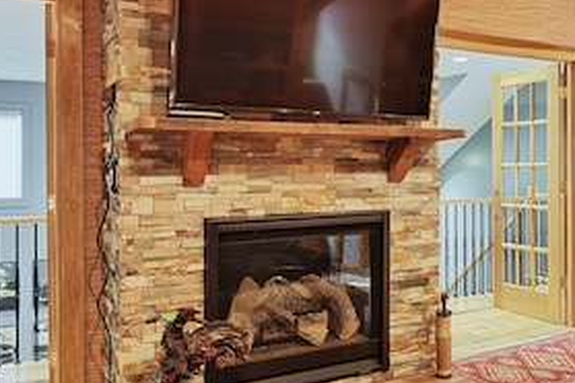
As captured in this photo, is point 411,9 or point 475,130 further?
point 475,130

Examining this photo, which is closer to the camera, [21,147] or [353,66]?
[353,66]

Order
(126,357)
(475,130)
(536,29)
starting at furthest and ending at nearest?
(475,130)
(536,29)
(126,357)

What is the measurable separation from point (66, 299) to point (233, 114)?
1171mm

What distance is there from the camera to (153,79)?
2807 millimetres

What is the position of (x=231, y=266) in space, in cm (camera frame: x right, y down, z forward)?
(-23, 33, 299)

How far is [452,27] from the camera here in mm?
3910

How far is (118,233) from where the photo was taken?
2.81 metres

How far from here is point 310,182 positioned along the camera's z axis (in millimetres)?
3071

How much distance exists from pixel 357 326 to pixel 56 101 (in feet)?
5.65

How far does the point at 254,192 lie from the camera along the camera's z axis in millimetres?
2958

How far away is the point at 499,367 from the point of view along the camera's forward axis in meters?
3.75

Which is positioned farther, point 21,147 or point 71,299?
point 21,147

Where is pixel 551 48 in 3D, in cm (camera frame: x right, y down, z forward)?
(186, -102, 429)

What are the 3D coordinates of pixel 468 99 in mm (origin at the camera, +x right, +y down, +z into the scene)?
(2233, -1132, 7665)

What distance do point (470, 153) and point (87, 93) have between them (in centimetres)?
626

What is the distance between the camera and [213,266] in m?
2.86

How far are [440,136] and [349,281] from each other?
0.84 meters

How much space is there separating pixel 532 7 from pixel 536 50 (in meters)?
0.30

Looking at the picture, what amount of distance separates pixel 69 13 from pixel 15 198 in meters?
6.69

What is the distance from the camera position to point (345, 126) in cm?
286

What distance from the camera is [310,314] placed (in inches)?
124

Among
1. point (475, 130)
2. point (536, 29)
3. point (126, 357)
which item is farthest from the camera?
point (475, 130)
